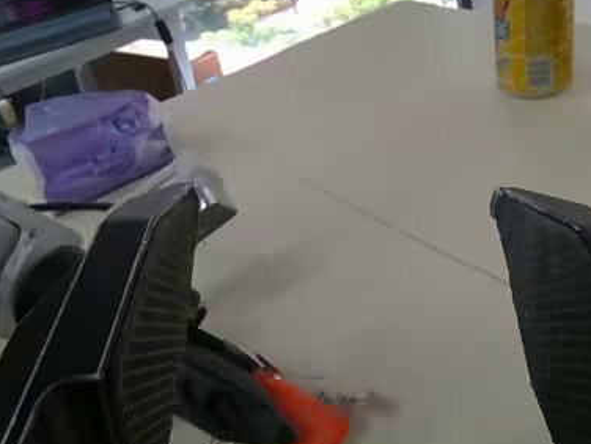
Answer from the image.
How far away does the surface at (442,246) sit from the point where this was shot (centimetres)? Digits only. Answer: 38.7
What is the depth value of the surface at (156,236) (centimetres)? Digits only. Answer: 7.7
depth of the surface at (293,441)
In centimetres, please. Digits only. Answer: 24.3
If you measured from the camera, would the surface at (154,298) or the surface at (35,214) be closer? Answer: surface at (154,298)
Determine whether the surface at (516,66) is positioned at a distance of less than 90 cm from the camera. Answer: yes
